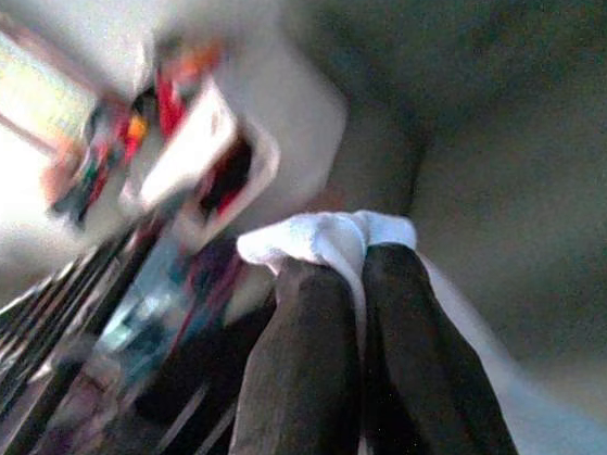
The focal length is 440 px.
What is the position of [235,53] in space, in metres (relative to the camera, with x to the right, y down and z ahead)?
(-0.130, -0.335, 0.872)

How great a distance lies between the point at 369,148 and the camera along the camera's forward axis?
36.09 inches

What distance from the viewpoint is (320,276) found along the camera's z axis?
75mm

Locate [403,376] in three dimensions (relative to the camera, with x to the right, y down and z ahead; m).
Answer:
(0.014, 0.020, 0.060)

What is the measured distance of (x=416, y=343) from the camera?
0.207ft

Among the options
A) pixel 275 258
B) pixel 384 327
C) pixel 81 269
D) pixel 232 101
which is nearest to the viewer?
pixel 384 327

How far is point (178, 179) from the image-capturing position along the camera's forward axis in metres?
0.91

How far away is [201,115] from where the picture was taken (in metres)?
0.84

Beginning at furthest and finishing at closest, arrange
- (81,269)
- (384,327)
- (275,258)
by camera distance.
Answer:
(81,269)
(275,258)
(384,327)

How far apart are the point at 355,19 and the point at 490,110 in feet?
1.14

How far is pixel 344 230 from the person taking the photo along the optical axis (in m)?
0.09

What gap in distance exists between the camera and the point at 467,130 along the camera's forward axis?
90.2cm

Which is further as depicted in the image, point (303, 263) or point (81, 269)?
point (81, 269)

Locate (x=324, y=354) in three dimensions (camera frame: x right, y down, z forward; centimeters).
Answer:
(0.3, 1.8, 6.2)

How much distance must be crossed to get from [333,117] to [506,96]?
1.179 ft

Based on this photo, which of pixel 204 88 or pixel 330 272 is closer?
pixel 330 272

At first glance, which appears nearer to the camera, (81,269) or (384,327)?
(384,327)

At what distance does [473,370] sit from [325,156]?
2.860 ft

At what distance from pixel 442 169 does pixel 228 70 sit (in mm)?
454

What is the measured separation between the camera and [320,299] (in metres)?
0.07

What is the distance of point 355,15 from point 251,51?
245mm

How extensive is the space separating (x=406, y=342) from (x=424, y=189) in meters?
0.85

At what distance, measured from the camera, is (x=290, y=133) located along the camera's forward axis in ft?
2.89
